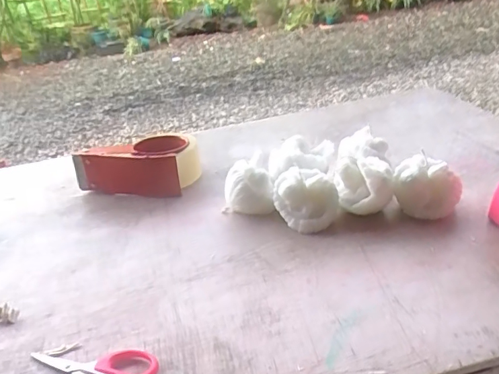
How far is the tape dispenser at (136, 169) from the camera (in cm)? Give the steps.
Edge pixels: (76, 179), (200, 160)
Real size: about 17.8 cm
Apparent size = sqrt((200 - 76)^2 + (179 - 160)^2) = 125 px
Focal length: about 460 px
Depth = focal length * real size / apparent size = 460 * 17.8 / 125 = 65.5 cm
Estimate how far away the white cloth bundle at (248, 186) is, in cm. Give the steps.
Edge pixels: (258, 150), (258, 214)
Real size: about 7.7 cm
Apparent size = 214 - 150 = 64 px
Depth = focal length * real size / apparent size = 460 * 7.7 / 64 = 55.3 cm
